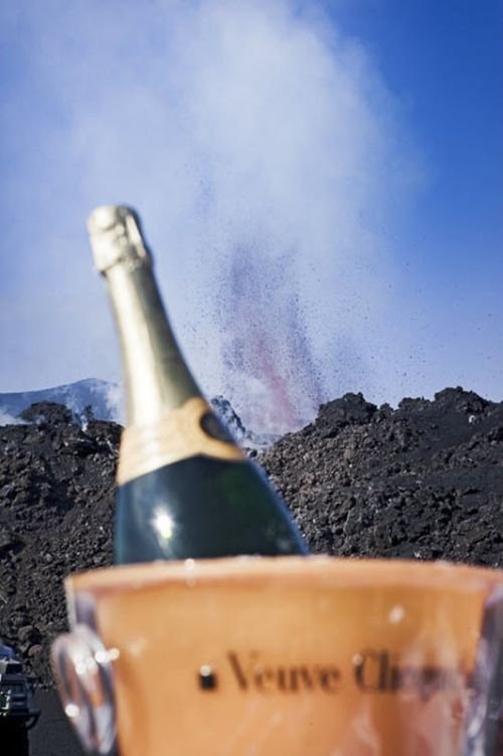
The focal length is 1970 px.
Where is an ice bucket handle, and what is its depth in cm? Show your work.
Position in the image: (87, 687)
Endpoints: (74, 625), (101, 753)
Apparent size = √((101 − 74)² + (753 − 625)²) = 131 px
Actual size ≈ 5.5 cm
Distance from the camera = focal length × actual size ÷ apparent size = 1970 × 5.5 ÷ 131 = 82.7 cm
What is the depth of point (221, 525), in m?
1.009
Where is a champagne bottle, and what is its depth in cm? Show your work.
Position in the image: (175, 431)
Endpoints: (100, 208), (217, 555)
Apparent size = √((217 − 100)² + (555 − 208)²) = 366 px
Actual size ≈ 18.9 cm
Distance from the camera = focal length × actual size ÷ apparent size = 1970 × 18.9 ÷ 366 = 101.7 cm
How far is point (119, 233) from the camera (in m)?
1.017
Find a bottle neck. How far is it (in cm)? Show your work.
Position in the image: (147, 345)
Endpoints: (125, 260), (163, 411)
Apparent size = √((163 − 125)² + (411 − 260)²) = 156 px
Actual size ≈ 8.1 cm
Distance from the camera = focal length × actual size ÷ apparent size = 1970 × 8.1 ÷ 156 = 102.3 cm
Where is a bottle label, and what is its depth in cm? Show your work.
Position in the image: (173, 441)
Endpoints: (120, 455), (221, 428)
Apparent size = √((221 − 120)² + (455 − 428)²) = 105 px
Actual size ≈ 5.4 cm
Distance from the camera = focal length × actual size ÷ apparent size = 1970 × 5.4 ÷ 105 = 101.3 cm
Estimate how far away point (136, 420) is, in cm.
103.0
